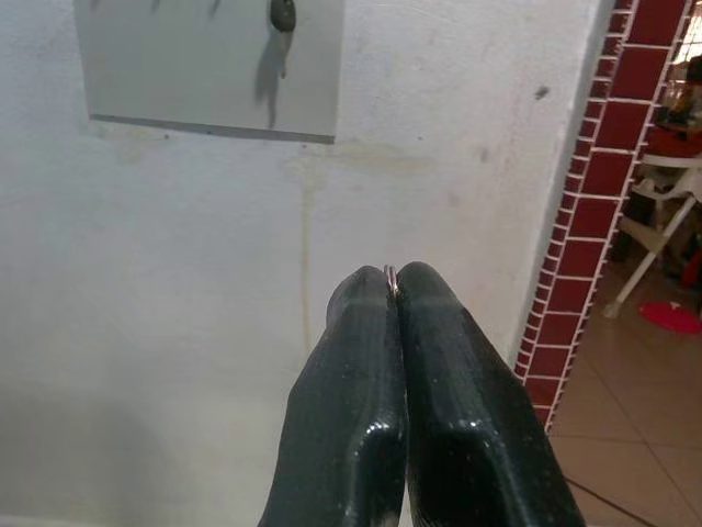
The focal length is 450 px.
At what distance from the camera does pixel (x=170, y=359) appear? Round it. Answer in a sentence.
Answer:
It's roughly 65 cm from the lens.
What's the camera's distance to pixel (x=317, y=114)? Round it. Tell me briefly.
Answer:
Looks like 50 cm.
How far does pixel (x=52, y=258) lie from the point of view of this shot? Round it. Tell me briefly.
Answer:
Estimated at 60 cm.
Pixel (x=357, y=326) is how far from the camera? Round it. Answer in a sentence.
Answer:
Its depth is about 7 cm.
